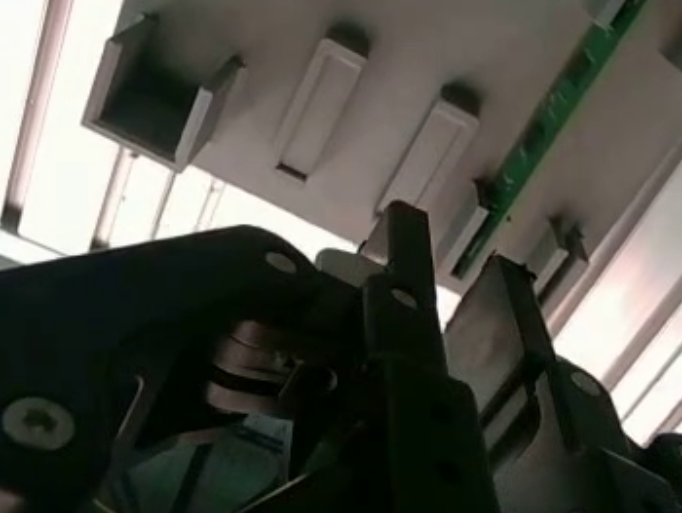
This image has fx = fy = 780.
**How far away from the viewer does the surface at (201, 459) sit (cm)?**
Its depth is about 138.7 cm.

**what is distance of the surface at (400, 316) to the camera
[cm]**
It's roughly 11.6 cm from the lens.

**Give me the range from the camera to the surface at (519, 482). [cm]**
About 11.4 cm.

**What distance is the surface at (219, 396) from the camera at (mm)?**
Maybe 110 mm.

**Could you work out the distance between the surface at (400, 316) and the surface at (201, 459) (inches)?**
I'd say 53.0 in.

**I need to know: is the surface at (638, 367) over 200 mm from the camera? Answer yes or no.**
yes

